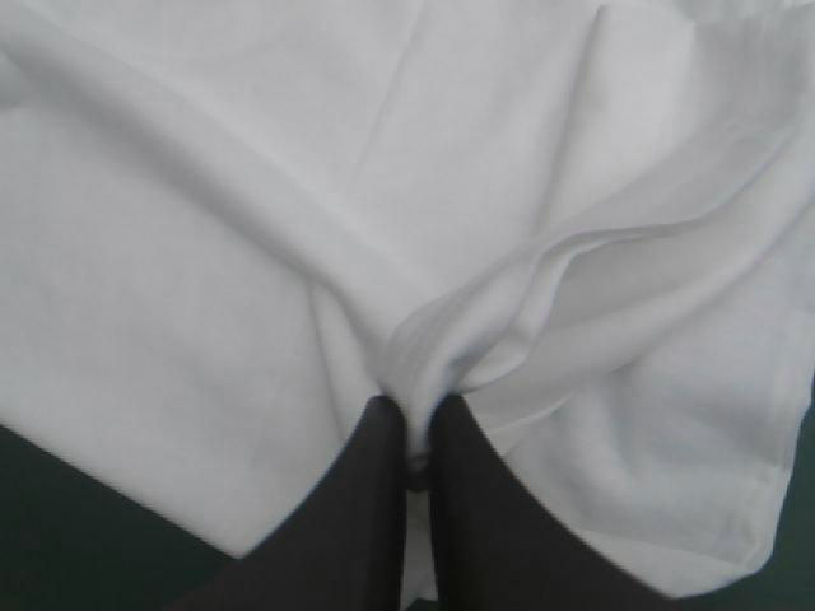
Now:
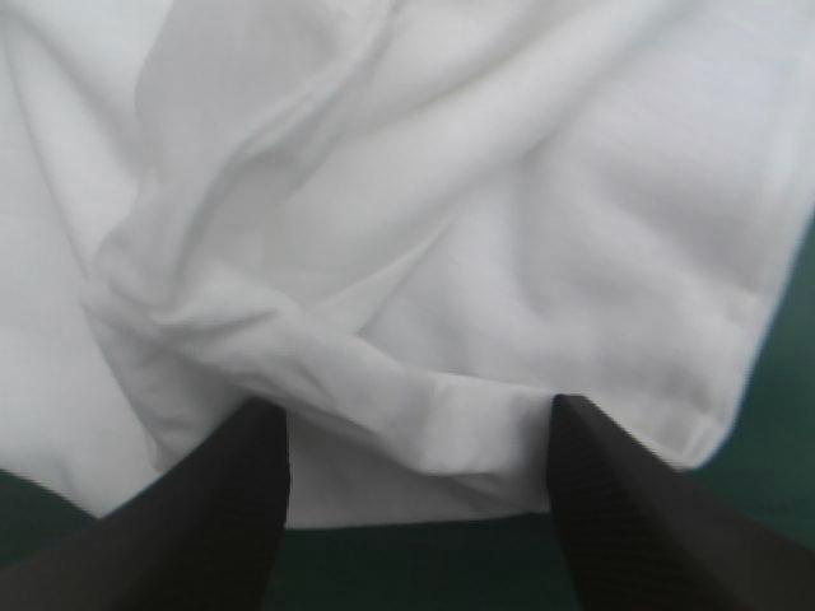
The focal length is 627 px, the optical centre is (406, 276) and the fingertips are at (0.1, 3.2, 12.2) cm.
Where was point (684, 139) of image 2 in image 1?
[717, 370]
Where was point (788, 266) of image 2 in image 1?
[793, 449]
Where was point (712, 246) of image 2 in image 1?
[744, 435]
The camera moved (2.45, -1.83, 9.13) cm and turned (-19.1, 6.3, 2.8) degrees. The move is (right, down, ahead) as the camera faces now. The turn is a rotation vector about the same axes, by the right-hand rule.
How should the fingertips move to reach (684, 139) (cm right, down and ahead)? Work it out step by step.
Same point in image 1: (717, 370)
Lens distortion: small
Without the rotation = (717, 370) rotated by (19.1, -6.3, -2.8) degrees = (636, 146)
Shift in x = 636 - 684 = -48 px
Pixels from centre = 636 - 406 = 230 px
Depth = (focal length · move right - pixels from centre · move ahead) / shift = (627 · 2.45 - 230 · 9.13) / (-48) = (1536.15 - 2099.9) / (-48) = -563.75 / (-48) = 11.7 cm
Right of the camera = (x - centre x) · depth / focal length = (684 - 406) · 11.7 / 627 = 5.2 cm
Down from the camera = (y - centre y) · depth / focal length = (139 - 276) · 11.7 / 627 = -2.6 cm
Offset = (right, down, depth) - fingertips = (5.2, -2.6, 11.7) - (0.1, 3.2, 12.2) = (5.1, -5.8, -0.5) cm
Is that point where the fingertips would close? no
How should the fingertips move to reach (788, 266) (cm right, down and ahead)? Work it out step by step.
Same point in image 1: (793, 449)
Lens distortion: small
Without the rotation = (793, 449) rotated by (19.1, -6.3, -2.8) degrees = (696, 216)
Shift in x = 696 - 788 = -92 px
Pixels from centre = 696 - 406 = 290 px
Depth = (focal length · move right - pixels from centre · move ahead) / shift = (627 · 2.45 - 290 · 9.13) / (-92) = (1536.15 - 2647.7) / (-92) = -1111.55 / (-92) = 12.1 cm
Right of the camera = (x - centre x) · depth / focal length = (788 - 406) · 12.1 / 627 = 7.4 cm
Down from the camera = (y - centre y) · depth / focal length = (266 - 276) · 12.1 / 627 = -0.2 cm
Offset = (right, down, depth) - fingertips = (7.4, -0.2, 12.1) - (0.1, 3.2, 12.2) = (7.3, -3.4, -0.1) cm
Is that point where the fingertips would close? no
